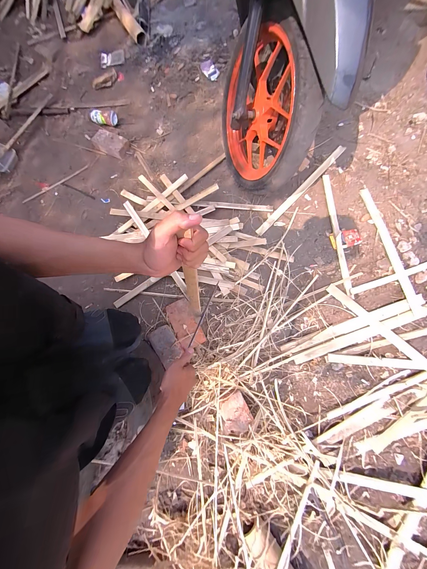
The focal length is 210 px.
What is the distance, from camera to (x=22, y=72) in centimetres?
119.0

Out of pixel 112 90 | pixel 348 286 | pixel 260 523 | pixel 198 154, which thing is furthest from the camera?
pixel 112 90

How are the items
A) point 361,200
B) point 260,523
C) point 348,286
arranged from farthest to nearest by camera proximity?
point 361,200, point 348,286, point 260,523

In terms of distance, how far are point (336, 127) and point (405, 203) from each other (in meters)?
0.45

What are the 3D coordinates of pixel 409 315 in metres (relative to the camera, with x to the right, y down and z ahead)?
(0.686, 0.110, 0.734)

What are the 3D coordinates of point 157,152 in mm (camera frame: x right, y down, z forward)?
(-254, -602, 958)

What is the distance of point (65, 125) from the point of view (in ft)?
3.54

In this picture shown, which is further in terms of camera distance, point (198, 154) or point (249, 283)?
point (198, 154)

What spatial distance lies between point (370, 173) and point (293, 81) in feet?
1.83

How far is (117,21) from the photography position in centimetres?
116.3

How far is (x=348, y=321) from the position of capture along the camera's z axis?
751 millimetres

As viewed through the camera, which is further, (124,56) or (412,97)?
(124,56)

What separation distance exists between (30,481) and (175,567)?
689 mm

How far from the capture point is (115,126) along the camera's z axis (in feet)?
3.30

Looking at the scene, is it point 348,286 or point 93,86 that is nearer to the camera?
point 348,286

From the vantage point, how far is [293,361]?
28.64 inches

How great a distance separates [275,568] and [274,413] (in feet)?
1.18

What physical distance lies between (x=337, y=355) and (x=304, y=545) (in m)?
0.56

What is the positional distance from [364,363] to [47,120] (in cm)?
180.8

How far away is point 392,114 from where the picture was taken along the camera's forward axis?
94.9 centimetres

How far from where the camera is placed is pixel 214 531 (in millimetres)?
607

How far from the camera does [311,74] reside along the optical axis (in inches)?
19.47

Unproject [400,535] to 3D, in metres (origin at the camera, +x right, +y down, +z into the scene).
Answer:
(0.528, 0.708, 0.591)
